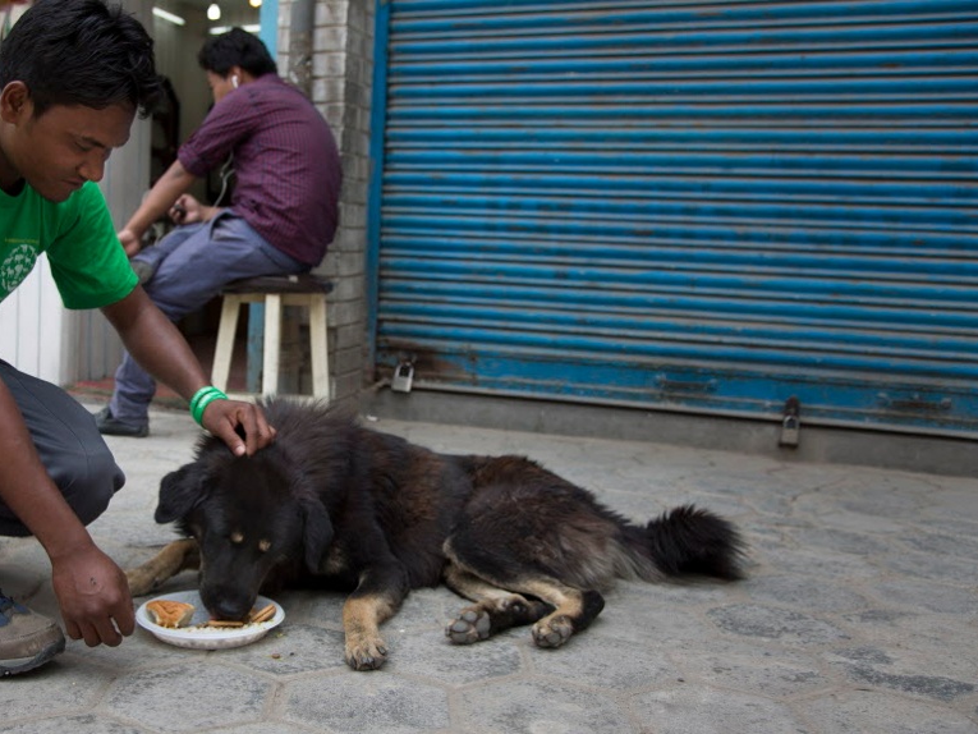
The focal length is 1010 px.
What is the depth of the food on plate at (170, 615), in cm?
274.0
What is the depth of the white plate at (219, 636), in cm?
261.9
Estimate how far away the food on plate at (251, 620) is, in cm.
275.0
